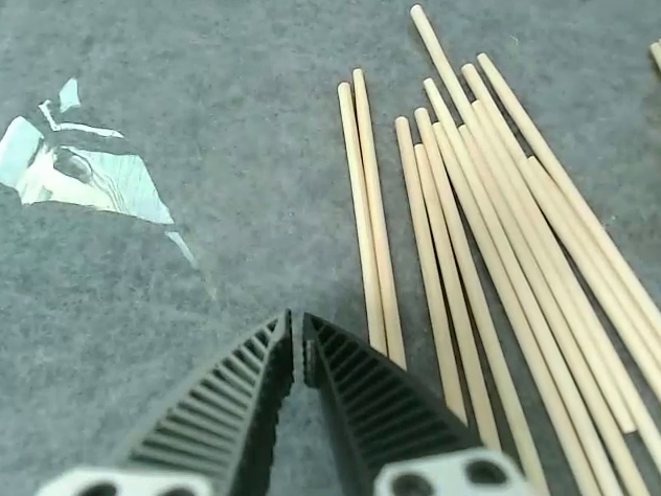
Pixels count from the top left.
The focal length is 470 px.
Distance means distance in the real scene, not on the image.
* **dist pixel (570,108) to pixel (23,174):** 23 centimeters
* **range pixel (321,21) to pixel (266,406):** 19 centimeters
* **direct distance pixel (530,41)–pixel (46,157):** 22 centimeters
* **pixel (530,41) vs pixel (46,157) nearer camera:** Pixel (46,157)
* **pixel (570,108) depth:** 21 centimeters
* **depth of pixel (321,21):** 23 centimeters
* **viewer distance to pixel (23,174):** 19 centimeters
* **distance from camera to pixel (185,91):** 21 centimeters
